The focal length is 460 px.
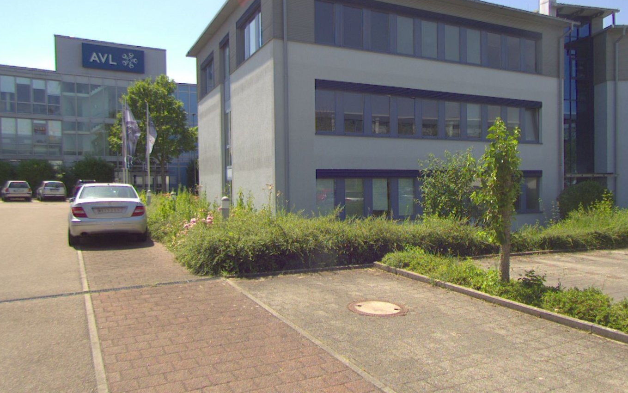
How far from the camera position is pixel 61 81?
43226 millimetres

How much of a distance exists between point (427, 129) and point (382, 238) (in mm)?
11578

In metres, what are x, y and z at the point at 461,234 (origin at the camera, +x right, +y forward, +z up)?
(3.17, 9.83, -0.78)

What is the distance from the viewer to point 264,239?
760 cm

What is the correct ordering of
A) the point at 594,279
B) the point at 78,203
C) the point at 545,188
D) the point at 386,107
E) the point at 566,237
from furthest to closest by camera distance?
1. the point at 545,188
2. the point at 386,107
3. the point at 566,237
4. the point at 78,203
5. the point at 594,279

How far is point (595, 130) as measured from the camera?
2419cm

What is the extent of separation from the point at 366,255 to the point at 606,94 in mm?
21352

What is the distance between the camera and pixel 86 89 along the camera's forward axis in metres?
46.0

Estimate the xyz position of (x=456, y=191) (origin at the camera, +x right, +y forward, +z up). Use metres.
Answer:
(3.74, 12.01, 0.14)

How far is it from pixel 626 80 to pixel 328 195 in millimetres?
17410

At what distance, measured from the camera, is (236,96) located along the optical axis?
66.6 ft

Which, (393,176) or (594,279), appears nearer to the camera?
(594,279)

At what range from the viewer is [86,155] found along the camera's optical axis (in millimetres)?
41107

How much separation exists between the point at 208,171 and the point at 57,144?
25.2m

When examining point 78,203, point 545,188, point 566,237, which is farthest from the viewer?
point 545,188

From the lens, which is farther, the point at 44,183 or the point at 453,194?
the point at 44,183

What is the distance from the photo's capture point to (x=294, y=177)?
16.4 meters

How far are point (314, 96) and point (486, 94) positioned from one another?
338 inches

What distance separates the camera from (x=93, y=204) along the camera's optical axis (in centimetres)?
1039

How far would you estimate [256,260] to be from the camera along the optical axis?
7.50 meters

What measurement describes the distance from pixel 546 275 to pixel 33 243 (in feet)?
36.3

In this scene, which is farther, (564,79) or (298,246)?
(564,79)

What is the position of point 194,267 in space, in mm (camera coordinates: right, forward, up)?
(-1958, 7560, -1123)
